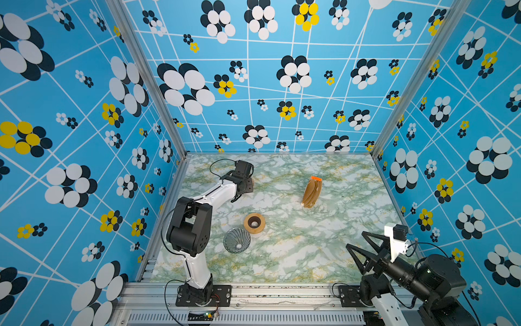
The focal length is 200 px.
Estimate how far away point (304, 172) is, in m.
1.139
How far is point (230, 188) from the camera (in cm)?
65.6
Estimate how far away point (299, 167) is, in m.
1.162
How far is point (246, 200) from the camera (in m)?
1.026
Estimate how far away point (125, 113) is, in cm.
77.6
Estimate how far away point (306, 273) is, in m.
0.806
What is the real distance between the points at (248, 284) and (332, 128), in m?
0.889
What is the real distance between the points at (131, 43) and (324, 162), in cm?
105.9
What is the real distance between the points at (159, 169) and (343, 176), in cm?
98.4
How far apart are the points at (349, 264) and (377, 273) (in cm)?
34.3
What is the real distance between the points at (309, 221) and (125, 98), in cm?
92.8
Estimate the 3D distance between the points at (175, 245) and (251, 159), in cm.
75.2
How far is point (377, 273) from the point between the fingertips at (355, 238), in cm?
10.7
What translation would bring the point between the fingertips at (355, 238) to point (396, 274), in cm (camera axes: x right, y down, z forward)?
6.0, 5.6, -9.7
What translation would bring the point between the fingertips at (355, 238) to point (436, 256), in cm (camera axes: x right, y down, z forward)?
10.9, -1.5, -15.7
